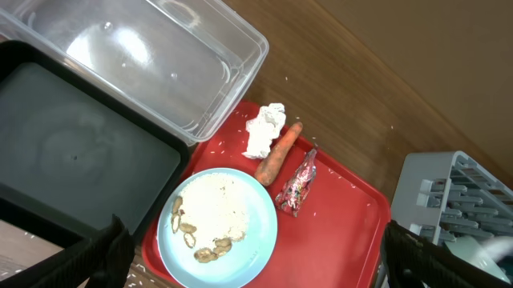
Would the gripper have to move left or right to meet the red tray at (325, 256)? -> Right
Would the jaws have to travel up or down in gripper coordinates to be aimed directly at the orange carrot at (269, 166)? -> Down
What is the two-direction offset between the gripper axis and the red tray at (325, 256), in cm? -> 12.4 cm to the right, then 32.0 cm down
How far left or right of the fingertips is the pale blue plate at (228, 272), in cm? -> 4.4 cm to the left
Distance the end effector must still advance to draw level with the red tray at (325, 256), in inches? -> Roughly 10.4 in
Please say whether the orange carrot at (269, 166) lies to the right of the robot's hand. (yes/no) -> Yes
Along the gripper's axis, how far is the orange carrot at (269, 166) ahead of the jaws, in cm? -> Roughly 29.3 cm
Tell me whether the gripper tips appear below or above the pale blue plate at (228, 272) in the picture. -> Above
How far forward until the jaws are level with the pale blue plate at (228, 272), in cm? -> Roughly 20.3 cm
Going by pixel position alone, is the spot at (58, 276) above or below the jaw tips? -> Below
